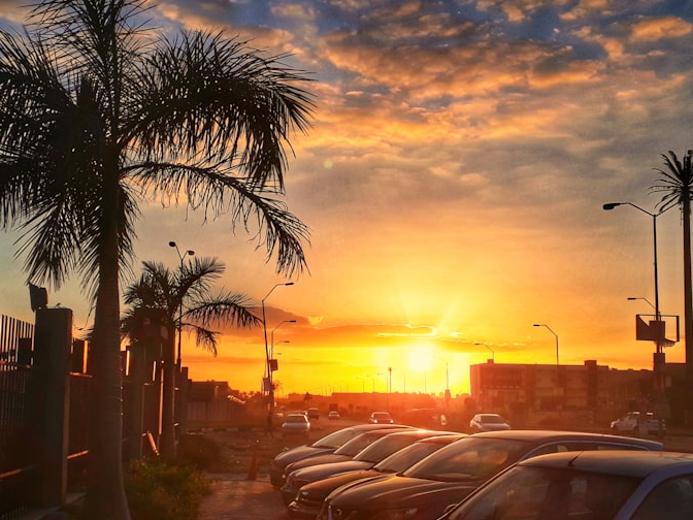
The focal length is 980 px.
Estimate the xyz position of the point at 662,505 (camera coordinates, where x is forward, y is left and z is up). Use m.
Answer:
(6.29, -2.05, -1.59)

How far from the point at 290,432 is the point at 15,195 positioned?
151ft

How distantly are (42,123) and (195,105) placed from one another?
1813 mm

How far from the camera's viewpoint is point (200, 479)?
2097 centimetres

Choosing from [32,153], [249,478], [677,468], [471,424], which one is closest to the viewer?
[677,468]

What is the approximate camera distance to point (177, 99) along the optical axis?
12152 mm

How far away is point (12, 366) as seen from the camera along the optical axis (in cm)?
1232

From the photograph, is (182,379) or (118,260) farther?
(182,379)

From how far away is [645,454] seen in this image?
7.14m

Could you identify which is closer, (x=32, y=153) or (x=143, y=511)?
(x=32, y=153)

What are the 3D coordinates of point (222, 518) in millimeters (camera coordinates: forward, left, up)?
(17903, 2256, -4698)

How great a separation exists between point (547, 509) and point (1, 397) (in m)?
7.50

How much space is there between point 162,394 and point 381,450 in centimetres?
1476

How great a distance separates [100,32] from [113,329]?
3.75 metres

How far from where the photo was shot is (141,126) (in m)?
12.2

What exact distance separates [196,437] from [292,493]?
880 inches

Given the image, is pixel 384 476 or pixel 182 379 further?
pixel 182 379

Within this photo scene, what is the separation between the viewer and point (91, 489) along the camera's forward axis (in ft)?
40.4

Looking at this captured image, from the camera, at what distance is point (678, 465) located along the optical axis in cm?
652

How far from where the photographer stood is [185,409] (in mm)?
41151

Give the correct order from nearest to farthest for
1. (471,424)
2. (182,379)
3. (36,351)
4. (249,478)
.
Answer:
(36,351), (249,478), (182,379), (471,424)

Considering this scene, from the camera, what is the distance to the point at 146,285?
2909 cm

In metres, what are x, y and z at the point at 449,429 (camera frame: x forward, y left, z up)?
(65.07, -6.84, -11.30)
